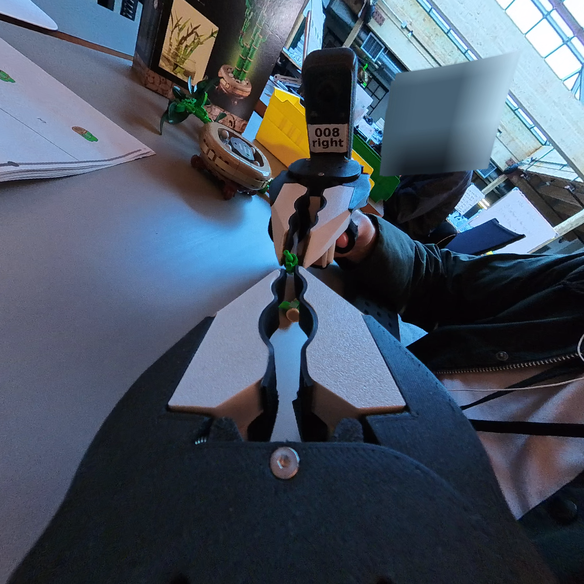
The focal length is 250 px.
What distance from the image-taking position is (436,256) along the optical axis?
0.41 meters

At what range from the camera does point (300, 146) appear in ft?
1.75

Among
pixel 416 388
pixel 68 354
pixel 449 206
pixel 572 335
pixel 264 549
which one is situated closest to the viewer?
pixel 264 549

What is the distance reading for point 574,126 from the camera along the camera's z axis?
4154mm

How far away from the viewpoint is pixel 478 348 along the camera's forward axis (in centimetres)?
32.7

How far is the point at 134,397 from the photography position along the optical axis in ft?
0.22

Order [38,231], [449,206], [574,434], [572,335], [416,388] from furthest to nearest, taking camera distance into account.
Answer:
1. [449,206]
2. [572,335]
3. [574,434]
4. [38,231]
5. [416,388]

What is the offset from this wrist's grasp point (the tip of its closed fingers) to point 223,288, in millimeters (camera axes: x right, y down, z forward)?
(-63, 11, 75)

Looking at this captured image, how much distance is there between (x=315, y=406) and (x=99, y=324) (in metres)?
0.15

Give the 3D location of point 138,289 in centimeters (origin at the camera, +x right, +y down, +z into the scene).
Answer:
(-11.1, -0.2, 17.8)

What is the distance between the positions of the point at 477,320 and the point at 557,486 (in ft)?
0.69

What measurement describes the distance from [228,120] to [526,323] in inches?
23.00

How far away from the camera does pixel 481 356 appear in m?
0.32

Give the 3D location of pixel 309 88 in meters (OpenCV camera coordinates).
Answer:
(0.015, -0.174, 0.209)

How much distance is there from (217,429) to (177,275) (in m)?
0.17

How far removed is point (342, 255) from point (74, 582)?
344mm

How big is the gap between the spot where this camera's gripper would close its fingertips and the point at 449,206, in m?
1.14

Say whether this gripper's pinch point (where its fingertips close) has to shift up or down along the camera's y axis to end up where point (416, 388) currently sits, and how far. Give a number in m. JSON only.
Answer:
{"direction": "down", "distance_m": 0.041}

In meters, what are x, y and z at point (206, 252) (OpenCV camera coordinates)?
(-0.085, -0.039, 0.243)

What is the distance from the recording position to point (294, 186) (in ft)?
0.75

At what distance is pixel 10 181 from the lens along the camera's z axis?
0.551 feet

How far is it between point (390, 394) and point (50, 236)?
0.22m

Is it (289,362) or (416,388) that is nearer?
(416,388)

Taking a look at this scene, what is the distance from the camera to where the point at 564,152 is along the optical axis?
4.31 metres

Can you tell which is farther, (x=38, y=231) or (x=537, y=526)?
(x=537, y=526)

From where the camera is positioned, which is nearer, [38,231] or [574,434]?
[38,231]

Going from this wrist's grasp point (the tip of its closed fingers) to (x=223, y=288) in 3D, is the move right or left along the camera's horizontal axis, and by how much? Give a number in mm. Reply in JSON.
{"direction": "left", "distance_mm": 63}
